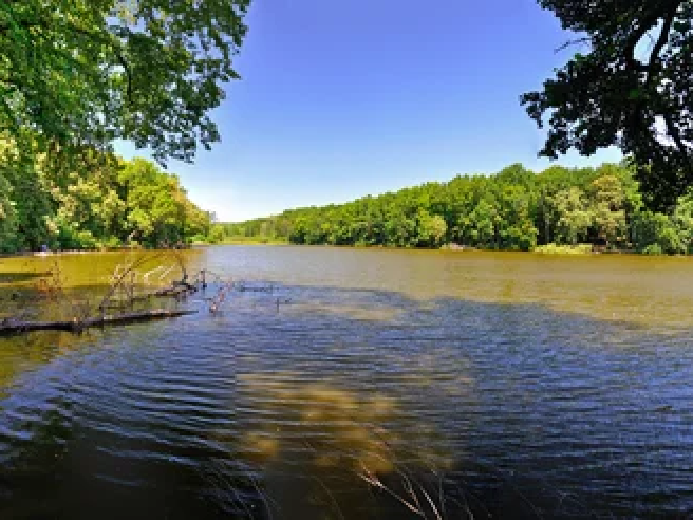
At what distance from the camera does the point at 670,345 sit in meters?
14.1

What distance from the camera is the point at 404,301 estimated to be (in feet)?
74.8

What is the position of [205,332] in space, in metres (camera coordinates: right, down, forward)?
(-4.06, 2.08, 14.36)

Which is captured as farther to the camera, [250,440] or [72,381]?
[72,381]

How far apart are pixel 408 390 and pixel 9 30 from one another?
847cm

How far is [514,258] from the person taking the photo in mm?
59804

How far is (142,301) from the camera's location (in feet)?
65.0

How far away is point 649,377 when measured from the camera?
10971mm

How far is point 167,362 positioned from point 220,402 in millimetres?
3050

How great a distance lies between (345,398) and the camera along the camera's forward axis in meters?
9.04

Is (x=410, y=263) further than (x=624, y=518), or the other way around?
(x=410, y=263)

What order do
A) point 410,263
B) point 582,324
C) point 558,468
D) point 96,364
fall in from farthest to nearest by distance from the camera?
point 410,263, point 582,324, point 96,364, point 558,468

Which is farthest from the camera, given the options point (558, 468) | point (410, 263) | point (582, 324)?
point (410, 263)

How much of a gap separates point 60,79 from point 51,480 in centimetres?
668

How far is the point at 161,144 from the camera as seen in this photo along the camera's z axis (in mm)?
10364

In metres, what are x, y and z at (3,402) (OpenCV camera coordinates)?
(-5.55, 2.30, 7.87)

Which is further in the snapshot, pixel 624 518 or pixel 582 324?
pixel 582 324

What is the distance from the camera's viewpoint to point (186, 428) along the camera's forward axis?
7.32 m

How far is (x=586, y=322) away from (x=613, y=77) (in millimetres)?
13793

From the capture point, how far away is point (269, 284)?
94.4ft

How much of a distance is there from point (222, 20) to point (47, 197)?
4639 cm

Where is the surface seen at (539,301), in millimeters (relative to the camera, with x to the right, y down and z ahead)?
(8275, 1806, 23062)

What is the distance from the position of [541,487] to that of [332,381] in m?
4.69
